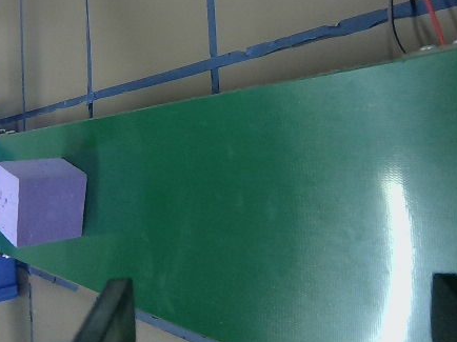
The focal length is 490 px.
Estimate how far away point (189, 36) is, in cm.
43.9
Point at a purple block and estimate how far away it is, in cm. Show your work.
Position in the image: (38, 195)
Endpoints: (38, 159), (38, 243)
Span in pixels = 243 - 159 = 84 px
Physical span ≈ 7.9 cm
Depth = focal length * physical span / span in pixels = 490 * 7.9 / 84 = 46.1 cm
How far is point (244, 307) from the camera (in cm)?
27.5
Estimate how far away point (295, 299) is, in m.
0.248
